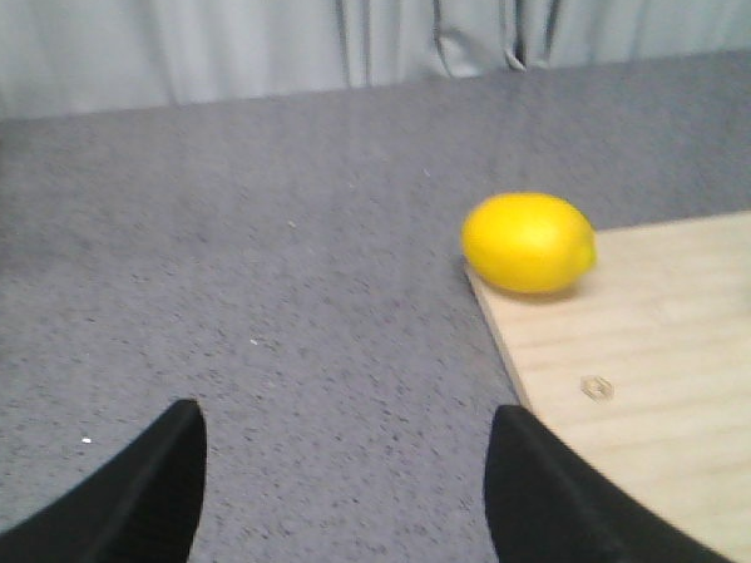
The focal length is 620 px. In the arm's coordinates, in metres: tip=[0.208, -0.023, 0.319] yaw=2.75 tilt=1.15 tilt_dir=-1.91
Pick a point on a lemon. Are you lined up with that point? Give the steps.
Lemon: pixel (529, 243)
Where the gripper would land, going straight down: below the image
Gap right in the image ~ 0.098 m
Gap up in the image ~ 0.222 m
Image right, in the arm's axes = (cos(yaw), sin(yaw)) = (cos(2.75), sin(2.75)) = (-0.924, 0.382)
Image up, in the arm's axes = (-sin(yaw), cos(yaw)) = (-0.382, -0.924)
Move = gap right * image right + gap up * image up = 0.098 * (-0.924, 0.382) + 0.222 * (-0.382, -0.924) = (-0.175, -0.168) m
Goal = tip + move = (0.208, -0.023) + (-0.175, -0.168) = (0.033, -0.191) m
Distance to move = sqrt((-0.175)**2 + (-0.168)**2) = 0.243 m
Lined up (within 0.02 m)? 0.243 >= 0.02, so no
